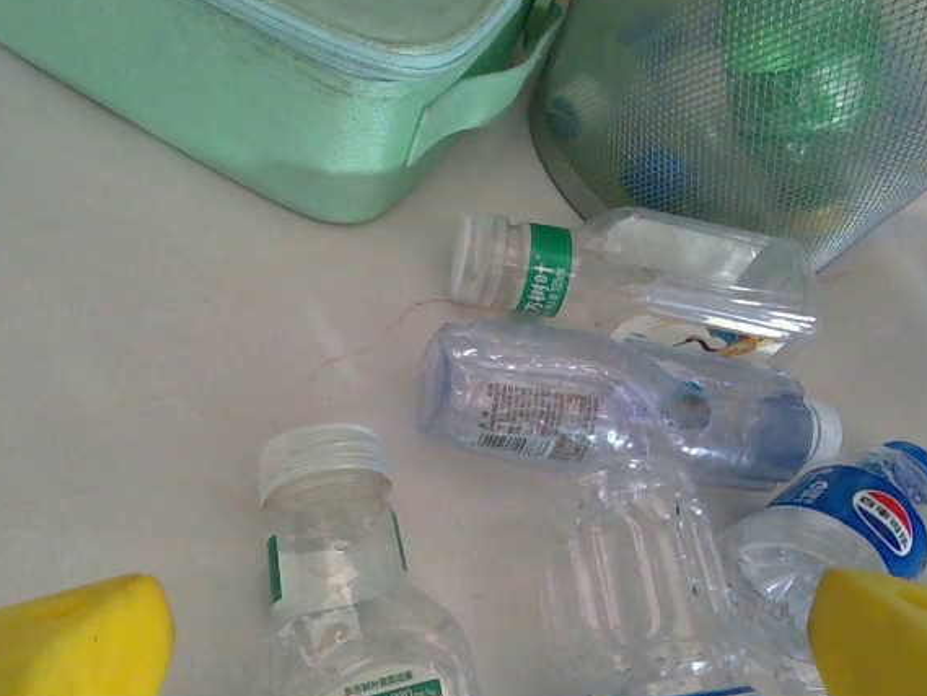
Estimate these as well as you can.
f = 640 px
The side offset from the fingertips to the green label at (548, 279) works out to 3 cm right.
To be level with the green label at (548, 279), the gripper must still advance 19 cm.
